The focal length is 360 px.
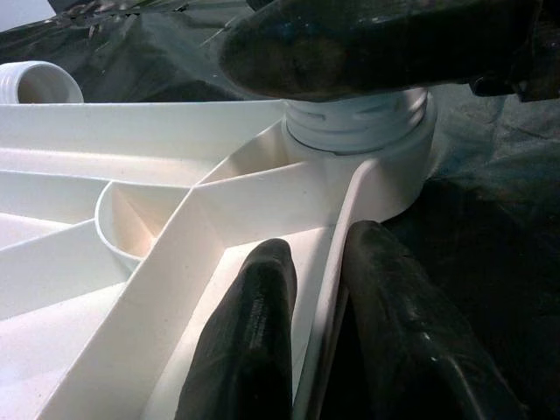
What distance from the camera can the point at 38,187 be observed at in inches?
6.31

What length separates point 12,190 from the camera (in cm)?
16.8

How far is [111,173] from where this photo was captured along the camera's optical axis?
192 millimetres

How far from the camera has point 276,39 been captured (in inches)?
3.10

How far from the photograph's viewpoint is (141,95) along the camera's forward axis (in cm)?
26.8

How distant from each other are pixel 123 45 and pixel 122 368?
0.35 meters

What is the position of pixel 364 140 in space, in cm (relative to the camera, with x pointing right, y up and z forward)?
(2.5, 2.1, 10.9)

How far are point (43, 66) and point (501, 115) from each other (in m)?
0.30

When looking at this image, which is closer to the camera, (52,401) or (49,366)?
(52,401)

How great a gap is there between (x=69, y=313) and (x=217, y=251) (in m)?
0.06

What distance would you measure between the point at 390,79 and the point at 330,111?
0.03 m

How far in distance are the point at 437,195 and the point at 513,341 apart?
55 mm

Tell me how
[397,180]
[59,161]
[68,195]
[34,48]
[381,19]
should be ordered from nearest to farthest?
[381,19] < [397,180] < [68,195] < [59,161] < [34,48]

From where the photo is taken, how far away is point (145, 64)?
306 mm

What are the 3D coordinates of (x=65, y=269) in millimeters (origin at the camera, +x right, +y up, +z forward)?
(-84, -23, 133)

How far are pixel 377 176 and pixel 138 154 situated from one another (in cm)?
14.0

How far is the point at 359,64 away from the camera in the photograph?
2.98 inches

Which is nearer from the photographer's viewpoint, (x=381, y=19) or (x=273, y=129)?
(x=381, y=19)

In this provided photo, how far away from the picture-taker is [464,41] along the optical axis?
0.232ft

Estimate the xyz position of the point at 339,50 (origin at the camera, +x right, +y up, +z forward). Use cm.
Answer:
(1.2, 3.3, 7.4)

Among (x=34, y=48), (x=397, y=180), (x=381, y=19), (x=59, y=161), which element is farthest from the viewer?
(x=34, y=48)

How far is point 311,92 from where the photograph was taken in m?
0.09

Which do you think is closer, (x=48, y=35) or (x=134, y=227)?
(x=134, y=227)
